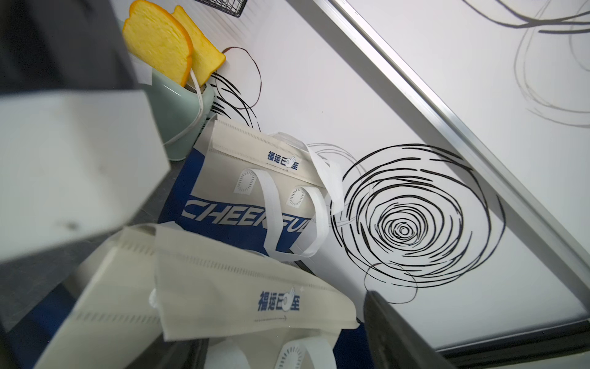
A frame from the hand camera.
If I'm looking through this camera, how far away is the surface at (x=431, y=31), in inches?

12.2

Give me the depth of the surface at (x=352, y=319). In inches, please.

7.6

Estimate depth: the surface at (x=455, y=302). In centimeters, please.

46.6

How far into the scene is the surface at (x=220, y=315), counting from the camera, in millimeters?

100

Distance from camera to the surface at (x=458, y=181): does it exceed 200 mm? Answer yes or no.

yes

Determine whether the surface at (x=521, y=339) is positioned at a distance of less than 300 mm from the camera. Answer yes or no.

no

